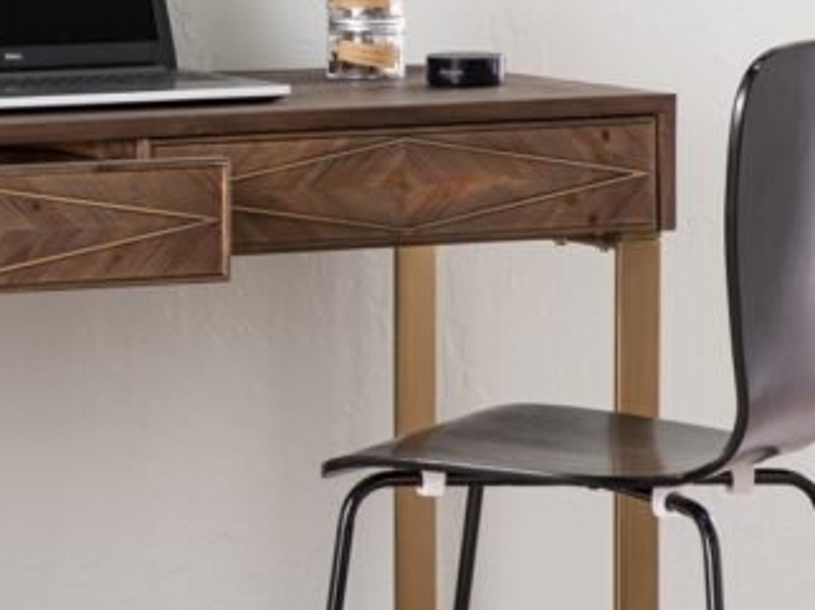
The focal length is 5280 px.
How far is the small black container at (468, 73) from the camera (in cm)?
524.4
